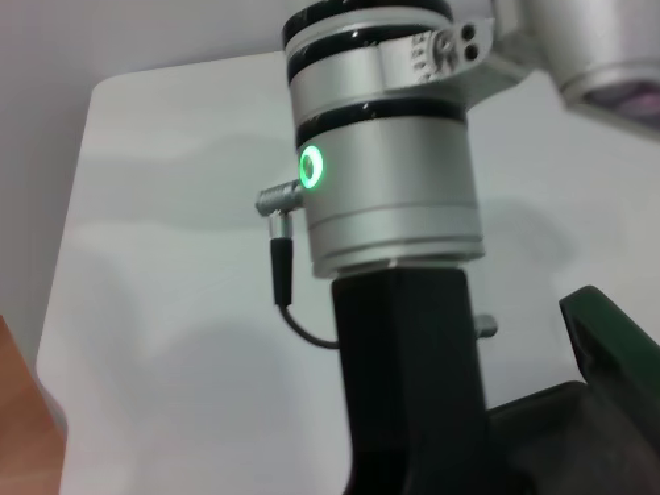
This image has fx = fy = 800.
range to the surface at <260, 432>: 407 millimetres.
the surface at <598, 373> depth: 353 millimetres.
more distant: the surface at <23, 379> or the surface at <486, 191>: The surface at <23, 379>.
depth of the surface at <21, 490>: 1204 millimetres.
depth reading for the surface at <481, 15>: 777 millimetres.
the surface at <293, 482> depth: 382 millimetres.
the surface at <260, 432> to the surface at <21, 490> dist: 941 millimetres.
